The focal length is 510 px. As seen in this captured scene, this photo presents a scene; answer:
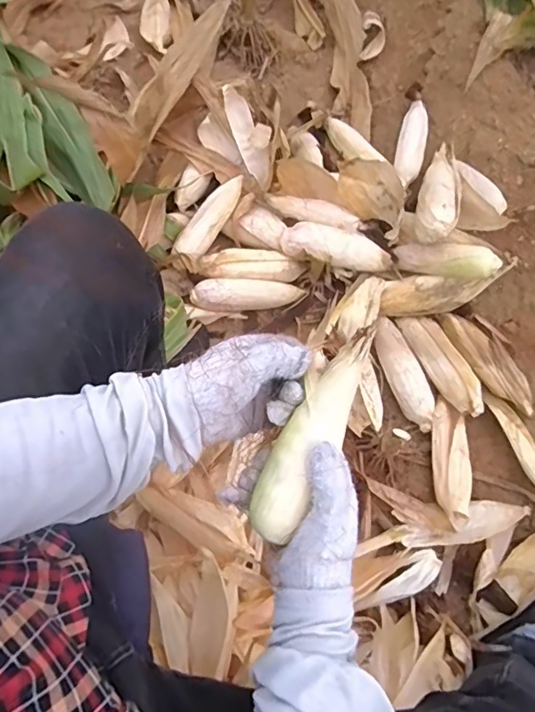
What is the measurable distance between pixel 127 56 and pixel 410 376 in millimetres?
939

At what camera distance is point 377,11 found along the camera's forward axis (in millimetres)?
1142

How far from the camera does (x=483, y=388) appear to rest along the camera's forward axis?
0.885 metres

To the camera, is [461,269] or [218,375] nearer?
[218,375]

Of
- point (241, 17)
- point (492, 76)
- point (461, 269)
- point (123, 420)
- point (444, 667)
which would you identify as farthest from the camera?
point (241, 17)

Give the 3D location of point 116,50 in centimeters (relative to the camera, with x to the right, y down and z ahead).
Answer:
(-33.7, -68.3, 114.1)

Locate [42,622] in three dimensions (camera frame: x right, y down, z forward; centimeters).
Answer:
(-13.2, 15.7, 30.0)

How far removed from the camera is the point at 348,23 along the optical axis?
3.664 feet

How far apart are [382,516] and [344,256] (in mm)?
454

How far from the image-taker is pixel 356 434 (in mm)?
882

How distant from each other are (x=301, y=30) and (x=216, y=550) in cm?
112.0

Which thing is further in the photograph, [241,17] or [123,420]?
[241,17]

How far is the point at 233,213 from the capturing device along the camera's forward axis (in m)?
0.951

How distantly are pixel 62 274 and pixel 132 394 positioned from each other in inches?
4.87

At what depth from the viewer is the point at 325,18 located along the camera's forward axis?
115.0 centimetres

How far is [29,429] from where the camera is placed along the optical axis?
37.2cm

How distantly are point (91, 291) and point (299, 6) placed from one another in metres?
1.069

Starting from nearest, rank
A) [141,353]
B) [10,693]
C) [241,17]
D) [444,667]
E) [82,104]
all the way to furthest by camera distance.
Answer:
[10,693], [141,353], [444,667], [82,104], [241,17]

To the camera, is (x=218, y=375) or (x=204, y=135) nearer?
(x=218, y=375)

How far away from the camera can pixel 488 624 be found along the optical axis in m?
0.768

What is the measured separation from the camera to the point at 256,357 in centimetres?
41.3

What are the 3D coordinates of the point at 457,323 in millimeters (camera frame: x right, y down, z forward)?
(336, -58, 906)

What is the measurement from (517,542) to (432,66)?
2.989ft
